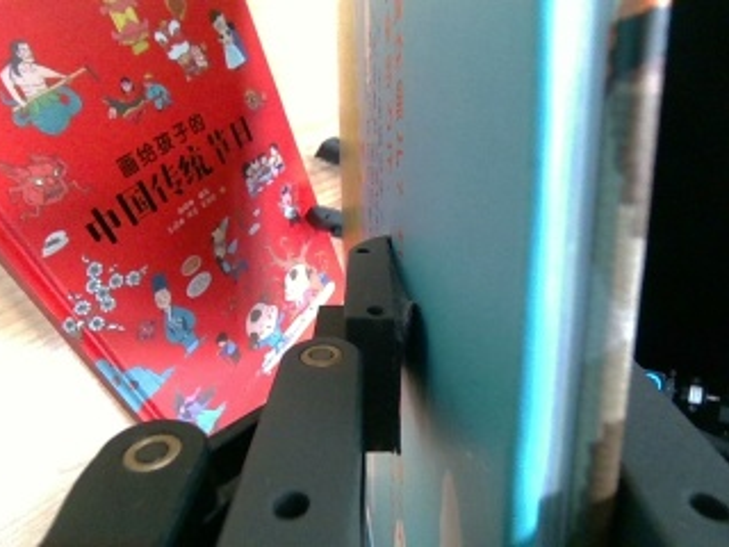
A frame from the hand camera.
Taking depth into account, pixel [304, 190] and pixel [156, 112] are 4.5 inches apart.
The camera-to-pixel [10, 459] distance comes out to 8.4 inches.
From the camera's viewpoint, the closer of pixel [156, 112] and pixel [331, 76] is pixel [156, 112].
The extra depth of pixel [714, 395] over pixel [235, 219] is 32.1 inches.
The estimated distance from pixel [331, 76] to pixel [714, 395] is 46.7 inches.
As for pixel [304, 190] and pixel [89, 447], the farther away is pixel [304, 190].
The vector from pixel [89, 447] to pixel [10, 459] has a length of 1.4 inches.
